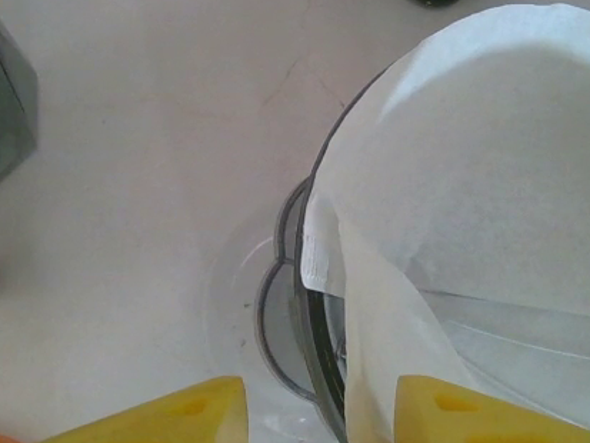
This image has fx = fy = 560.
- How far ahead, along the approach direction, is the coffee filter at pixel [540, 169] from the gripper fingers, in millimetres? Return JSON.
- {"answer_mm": 56}
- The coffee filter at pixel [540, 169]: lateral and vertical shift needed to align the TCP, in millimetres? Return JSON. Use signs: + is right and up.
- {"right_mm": 53, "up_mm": 19}
